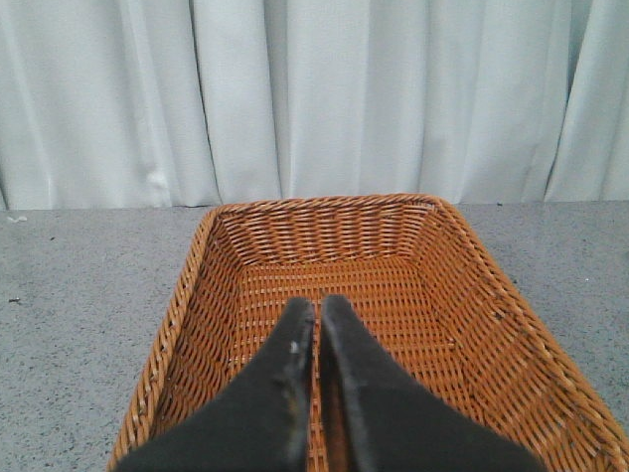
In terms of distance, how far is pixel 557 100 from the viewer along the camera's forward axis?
574mm

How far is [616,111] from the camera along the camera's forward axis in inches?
23.37

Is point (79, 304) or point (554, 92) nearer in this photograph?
point (79, 304)

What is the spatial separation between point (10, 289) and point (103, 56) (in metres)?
0.271

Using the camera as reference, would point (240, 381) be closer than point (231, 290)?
Yes

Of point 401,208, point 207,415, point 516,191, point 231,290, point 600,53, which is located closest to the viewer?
point 207,415

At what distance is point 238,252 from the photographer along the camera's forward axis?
486 millimetres

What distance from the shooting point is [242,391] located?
7.2 centimetres

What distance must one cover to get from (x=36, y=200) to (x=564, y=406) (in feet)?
2.107

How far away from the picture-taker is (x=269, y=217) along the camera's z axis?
1.592 feet

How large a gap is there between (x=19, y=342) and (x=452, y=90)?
0.524m

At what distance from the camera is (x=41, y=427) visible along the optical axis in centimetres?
33.5

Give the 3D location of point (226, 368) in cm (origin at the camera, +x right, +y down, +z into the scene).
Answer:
(-6.4, 9.6, 36.3)

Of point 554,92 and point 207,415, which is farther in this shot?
point 554,92

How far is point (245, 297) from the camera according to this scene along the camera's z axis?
44.1 cm

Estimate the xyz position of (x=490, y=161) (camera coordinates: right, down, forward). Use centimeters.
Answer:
(21.9, -9.3, 60.9)

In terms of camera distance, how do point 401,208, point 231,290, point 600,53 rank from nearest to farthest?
point 231,290
point 401,208
point 600,53

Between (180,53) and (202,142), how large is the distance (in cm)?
10.5

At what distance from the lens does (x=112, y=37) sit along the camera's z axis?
1.777 ft

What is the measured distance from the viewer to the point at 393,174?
631 millimetres

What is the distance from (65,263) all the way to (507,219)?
0.508m

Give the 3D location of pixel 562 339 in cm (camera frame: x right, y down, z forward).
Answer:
(20.2, 8.4, 40.6)

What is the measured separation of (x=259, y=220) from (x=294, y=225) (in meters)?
0.035
